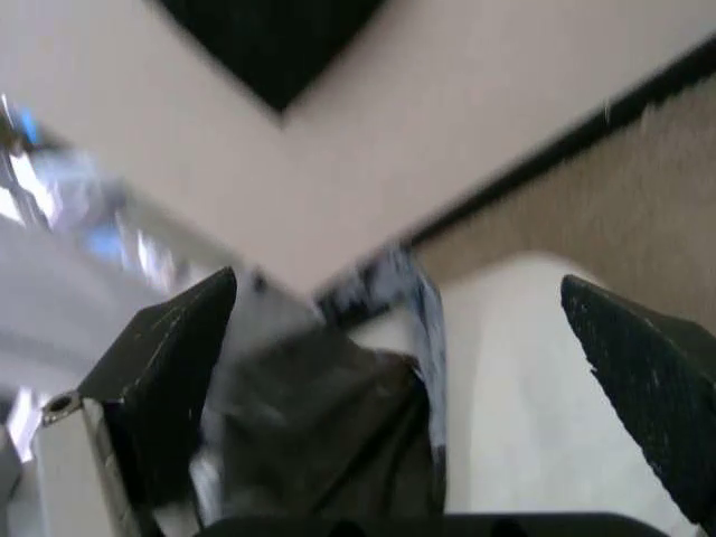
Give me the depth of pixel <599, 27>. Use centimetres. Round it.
approximately 48 centimetres
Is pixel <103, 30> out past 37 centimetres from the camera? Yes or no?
yes
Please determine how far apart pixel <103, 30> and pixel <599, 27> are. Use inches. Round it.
approximately 28 inches
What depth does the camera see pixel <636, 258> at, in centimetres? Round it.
approximately 54 centimetres
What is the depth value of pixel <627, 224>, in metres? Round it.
approximately 0.56 metres
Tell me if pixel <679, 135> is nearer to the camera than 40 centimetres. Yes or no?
no
